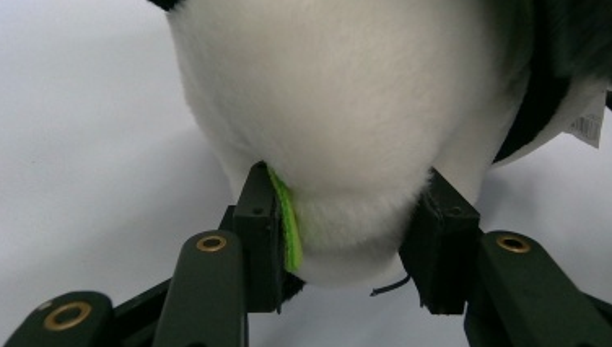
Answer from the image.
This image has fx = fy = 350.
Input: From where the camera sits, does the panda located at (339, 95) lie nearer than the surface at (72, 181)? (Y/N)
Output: Y
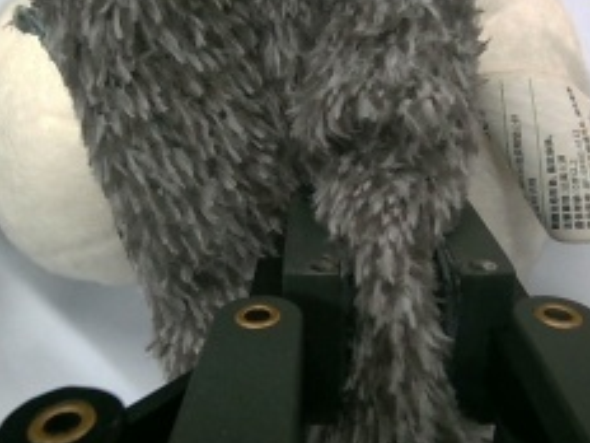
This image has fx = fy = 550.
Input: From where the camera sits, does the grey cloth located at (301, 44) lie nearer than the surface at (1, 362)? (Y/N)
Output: Y
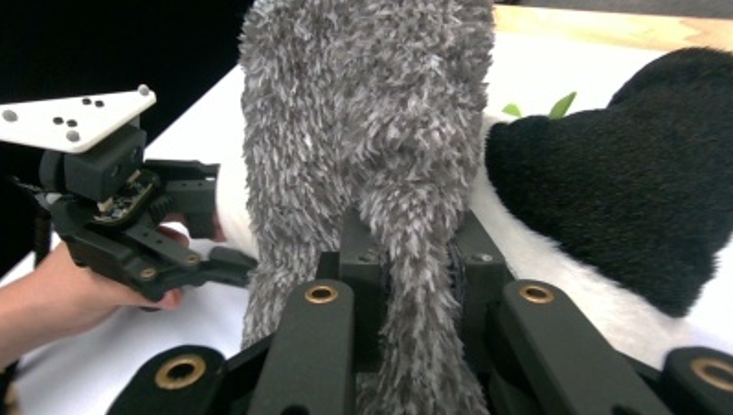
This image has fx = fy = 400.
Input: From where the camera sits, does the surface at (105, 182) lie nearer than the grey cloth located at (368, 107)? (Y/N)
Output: N
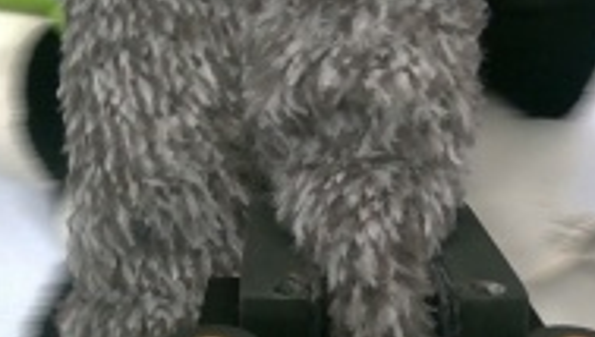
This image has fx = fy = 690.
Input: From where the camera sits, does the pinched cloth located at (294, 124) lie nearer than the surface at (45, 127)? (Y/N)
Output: Y
